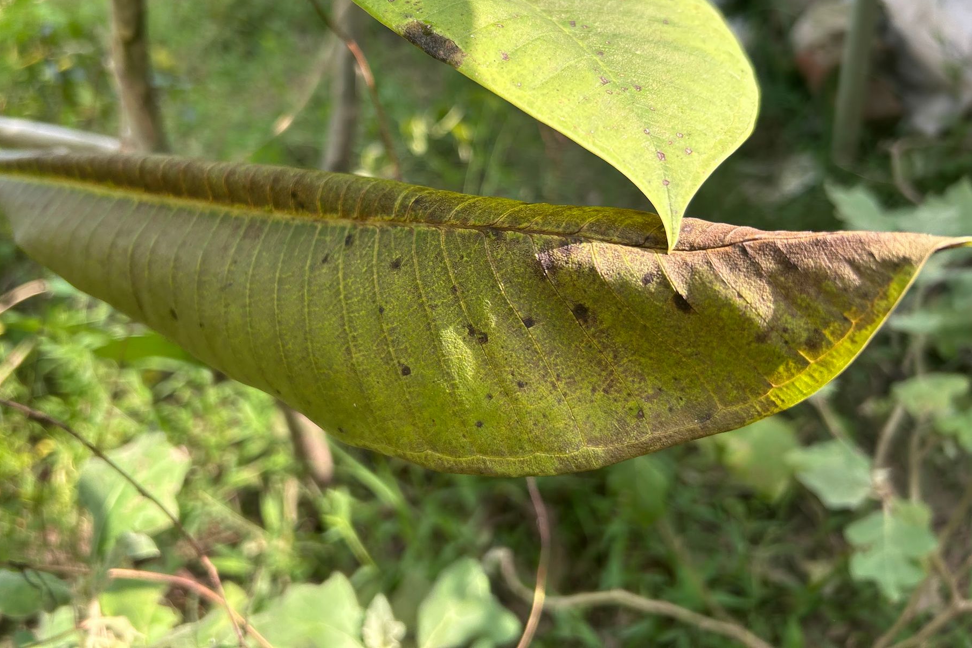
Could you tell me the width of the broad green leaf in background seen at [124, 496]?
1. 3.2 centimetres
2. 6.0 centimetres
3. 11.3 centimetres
2.

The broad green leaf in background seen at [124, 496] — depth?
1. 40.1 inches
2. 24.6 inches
2.

